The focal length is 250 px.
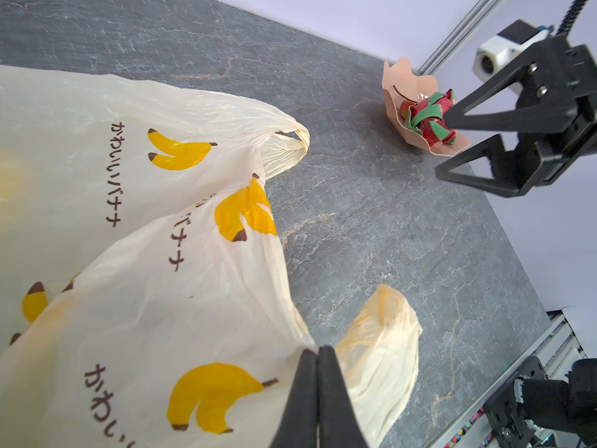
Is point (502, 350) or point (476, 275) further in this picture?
point (476, 275)

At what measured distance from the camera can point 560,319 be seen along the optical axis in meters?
0.563

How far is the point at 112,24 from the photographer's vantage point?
1.129 feet

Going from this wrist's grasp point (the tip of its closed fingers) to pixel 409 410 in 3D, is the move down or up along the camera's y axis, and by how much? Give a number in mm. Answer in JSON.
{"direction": "down", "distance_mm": 171}

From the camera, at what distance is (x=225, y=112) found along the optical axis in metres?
0.277

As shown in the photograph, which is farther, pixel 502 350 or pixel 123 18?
pixel 502 350

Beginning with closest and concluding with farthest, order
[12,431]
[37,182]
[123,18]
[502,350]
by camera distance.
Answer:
1. [12,431]
2. [37,182]
3. [123,18]
4. [502,350]

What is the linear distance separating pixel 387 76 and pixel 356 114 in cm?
11.8

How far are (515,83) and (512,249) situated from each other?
542 millimetres

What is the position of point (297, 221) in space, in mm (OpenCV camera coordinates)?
(1, -4, 351)

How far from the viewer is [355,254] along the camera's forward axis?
0.372 metres

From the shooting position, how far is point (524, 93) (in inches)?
7.56

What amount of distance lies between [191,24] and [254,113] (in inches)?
9.79

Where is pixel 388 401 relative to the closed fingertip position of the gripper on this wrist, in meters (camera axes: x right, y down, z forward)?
(0.035, 0.022, 0.013)

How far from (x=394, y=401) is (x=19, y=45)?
0.459 m

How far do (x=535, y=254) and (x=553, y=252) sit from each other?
0.105 ft

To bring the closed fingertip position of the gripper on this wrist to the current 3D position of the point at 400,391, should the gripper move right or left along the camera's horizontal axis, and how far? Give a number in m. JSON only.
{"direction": "right", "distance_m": 0.041}

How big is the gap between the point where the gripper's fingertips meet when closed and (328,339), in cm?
22.8

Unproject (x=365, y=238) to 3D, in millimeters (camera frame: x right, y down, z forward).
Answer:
(107, 21, 393)

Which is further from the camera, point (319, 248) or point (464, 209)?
point (464, 209)

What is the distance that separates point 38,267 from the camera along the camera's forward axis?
0.192 m

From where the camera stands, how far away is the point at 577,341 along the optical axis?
56.0 centimetres

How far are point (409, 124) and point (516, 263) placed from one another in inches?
16.23

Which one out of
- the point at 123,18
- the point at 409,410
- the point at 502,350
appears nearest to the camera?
the point at 409,410

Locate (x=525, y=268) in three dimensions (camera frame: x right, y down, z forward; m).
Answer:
(0.574, 0.105, 0.606)

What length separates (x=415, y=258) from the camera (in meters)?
0.426

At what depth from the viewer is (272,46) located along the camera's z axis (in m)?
0.478
